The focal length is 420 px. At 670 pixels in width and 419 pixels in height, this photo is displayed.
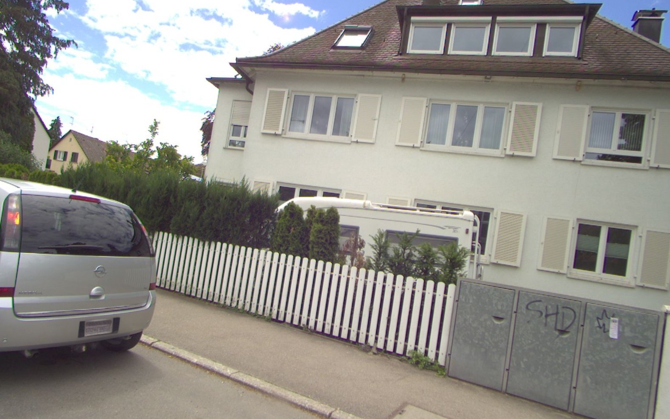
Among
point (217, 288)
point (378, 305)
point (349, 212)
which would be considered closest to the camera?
point (378, 305)

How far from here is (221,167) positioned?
1533 centimetres

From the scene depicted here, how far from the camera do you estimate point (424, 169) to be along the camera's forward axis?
1250 centimetres

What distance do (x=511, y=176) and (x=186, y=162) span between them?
9.23 meters

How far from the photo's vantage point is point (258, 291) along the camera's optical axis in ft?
22.4

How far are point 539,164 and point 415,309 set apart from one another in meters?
7.94

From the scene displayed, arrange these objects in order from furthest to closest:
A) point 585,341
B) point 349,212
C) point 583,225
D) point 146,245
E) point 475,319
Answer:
point 583,225 > point 349,212 > point 475,319 > point 585,341 > point 146,245

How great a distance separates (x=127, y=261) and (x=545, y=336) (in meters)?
4.52

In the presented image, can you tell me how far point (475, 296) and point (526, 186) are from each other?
24.7ft

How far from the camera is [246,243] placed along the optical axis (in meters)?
7.25

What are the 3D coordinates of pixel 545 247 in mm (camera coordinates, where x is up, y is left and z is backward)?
(-989, -5555, -11416)

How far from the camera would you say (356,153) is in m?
13.0

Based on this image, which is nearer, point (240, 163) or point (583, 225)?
point (583, 225)

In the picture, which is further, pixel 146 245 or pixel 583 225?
pixel 583 225

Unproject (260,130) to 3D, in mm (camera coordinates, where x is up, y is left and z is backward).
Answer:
(2500, 2473, -13940)

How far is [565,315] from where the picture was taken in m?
4.77

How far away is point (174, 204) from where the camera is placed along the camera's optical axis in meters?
8.01

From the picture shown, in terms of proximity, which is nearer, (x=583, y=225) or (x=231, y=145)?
(x=583, y=225)

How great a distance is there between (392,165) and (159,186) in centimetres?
692

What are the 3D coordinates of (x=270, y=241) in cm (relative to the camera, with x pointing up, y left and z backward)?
(-56, 116, -752)

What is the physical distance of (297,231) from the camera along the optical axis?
7.02 m

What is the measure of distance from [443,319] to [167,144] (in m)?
8.74

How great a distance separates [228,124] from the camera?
15.4 m
